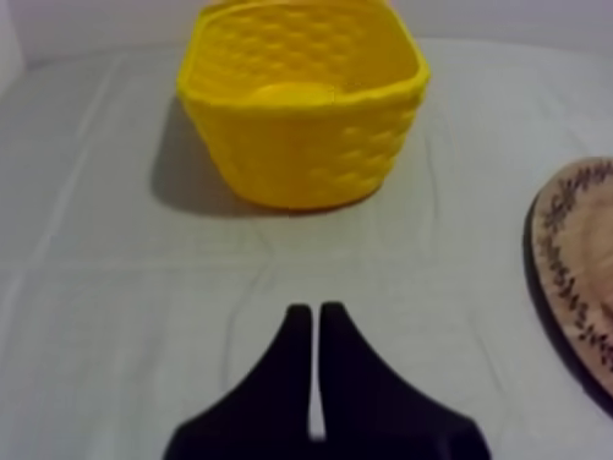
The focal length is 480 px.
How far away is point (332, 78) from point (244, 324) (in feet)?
1.03

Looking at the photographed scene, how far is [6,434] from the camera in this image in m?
0.25

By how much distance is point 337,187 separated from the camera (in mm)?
378

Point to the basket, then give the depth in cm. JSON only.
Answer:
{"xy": [301, 124], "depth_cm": 31.8}

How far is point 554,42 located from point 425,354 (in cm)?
58.4

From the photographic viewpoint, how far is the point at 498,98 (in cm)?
53.5

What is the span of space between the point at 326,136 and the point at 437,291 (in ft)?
0.46

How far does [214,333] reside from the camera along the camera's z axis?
319 millimetres

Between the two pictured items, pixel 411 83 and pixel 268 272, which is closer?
pixel 411 83

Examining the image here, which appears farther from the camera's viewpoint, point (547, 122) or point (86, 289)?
point (547, 122)

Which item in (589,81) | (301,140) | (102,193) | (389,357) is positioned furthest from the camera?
(589,81)

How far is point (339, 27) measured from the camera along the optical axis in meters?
0.48

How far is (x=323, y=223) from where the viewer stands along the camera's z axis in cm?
39.5

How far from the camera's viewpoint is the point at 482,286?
13.48 inches

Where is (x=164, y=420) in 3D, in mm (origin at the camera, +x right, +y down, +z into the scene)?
(-89, 119, 270)

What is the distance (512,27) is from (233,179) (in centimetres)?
50.6

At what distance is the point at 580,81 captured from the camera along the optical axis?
1.874 feet

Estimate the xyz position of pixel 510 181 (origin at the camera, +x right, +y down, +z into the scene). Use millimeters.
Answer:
(198, -47, 427)
